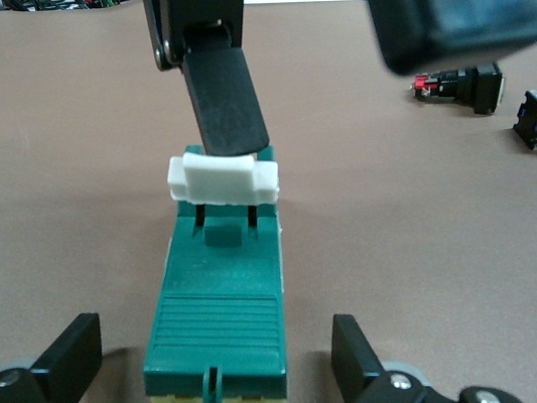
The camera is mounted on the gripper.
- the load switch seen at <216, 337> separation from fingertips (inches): 2
